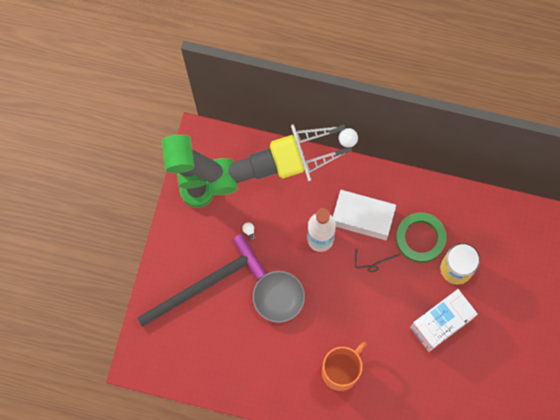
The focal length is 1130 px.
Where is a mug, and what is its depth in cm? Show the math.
Position in the image: (342, 367)
Edges: (324, 361), (362, 368)
Size in pixels = sqrt((362 - 324)^2 + (368 - 361)^2) = 39 px
Physical size: about 8.7 cm
Depth = focal length * physical size / size in pixels = 1130 * 8.7 / 39 = 252.1 cm
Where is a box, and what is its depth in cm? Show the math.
Position in the image: (363, 214)
Edges: (336, 207), (390, 222)
Size in pixels = sqrt((390 - 336)^2 + (222 - 207)^2) = 56 px
Physical size: about 12.6 cm
Depth = focal length * physical size / size in pixels = 1130 * 12.6 / 56 = 254.2 cm
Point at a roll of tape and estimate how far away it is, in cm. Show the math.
Position in the image: (431, 223)
Edges: (406, 258), (434, 217)
Size in pixels = sqrt((434 - 406)^2 + (258 - 217)^2) = 50 px
Physical size: about 11.6 cm
Depth = focal length * physical size / size in pixels = 1130 * 11.6 / 50 = 262.2 cm
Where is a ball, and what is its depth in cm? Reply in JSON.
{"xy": [348, 137], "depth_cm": 237.2}
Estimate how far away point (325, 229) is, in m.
2.434
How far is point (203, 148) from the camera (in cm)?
265.9
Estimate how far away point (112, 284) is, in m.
3.259
